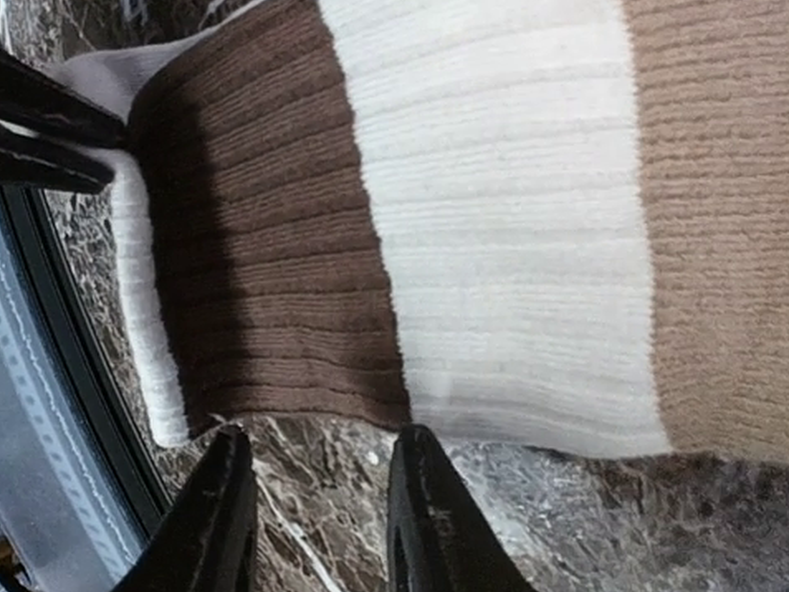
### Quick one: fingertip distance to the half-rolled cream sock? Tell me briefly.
Distance is 4.7 centimetres.

